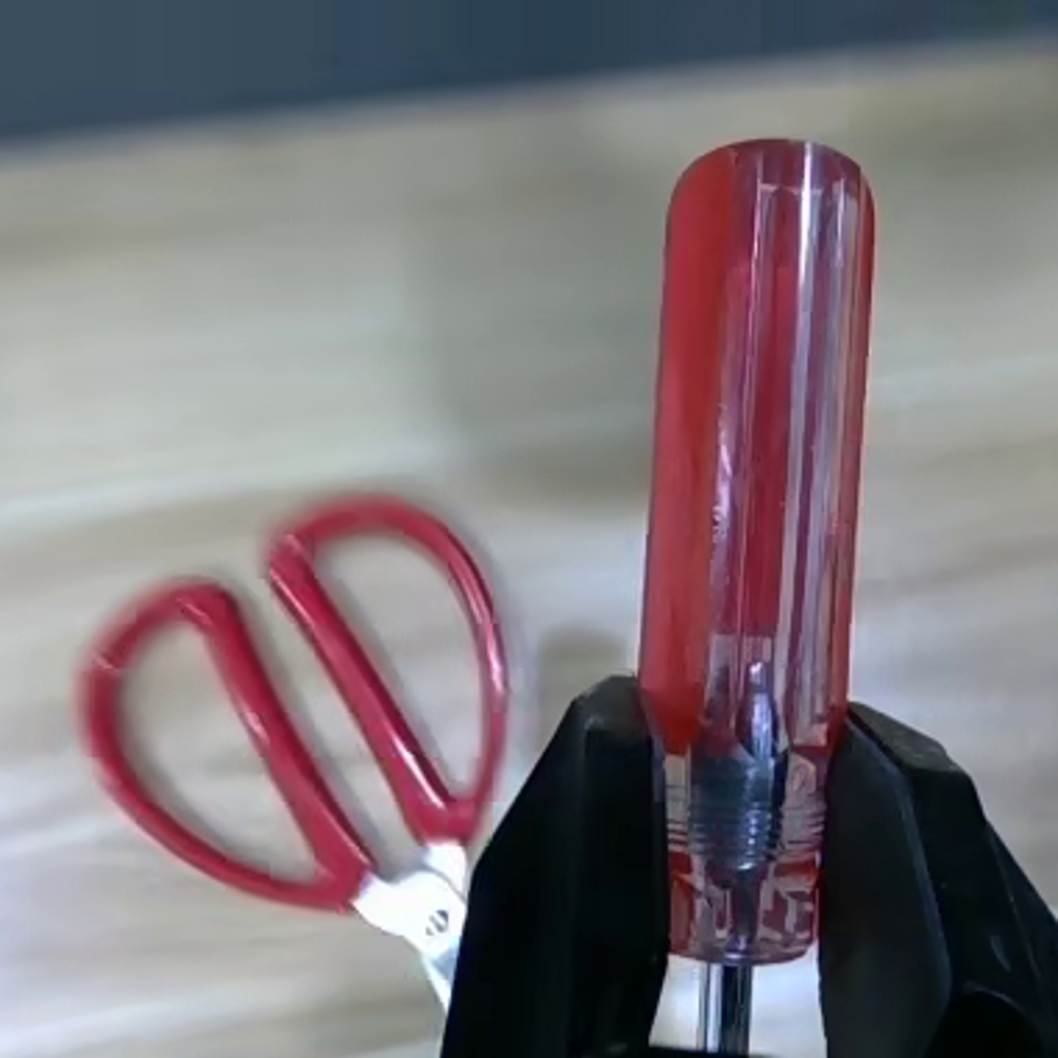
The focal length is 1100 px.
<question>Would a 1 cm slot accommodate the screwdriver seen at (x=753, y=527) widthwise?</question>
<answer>No</answer>
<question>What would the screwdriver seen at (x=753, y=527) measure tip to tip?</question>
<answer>around 9.3 cm</answer>
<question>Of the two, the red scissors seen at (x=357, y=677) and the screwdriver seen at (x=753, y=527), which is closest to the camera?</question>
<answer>The screwdriver is in front.</answer>
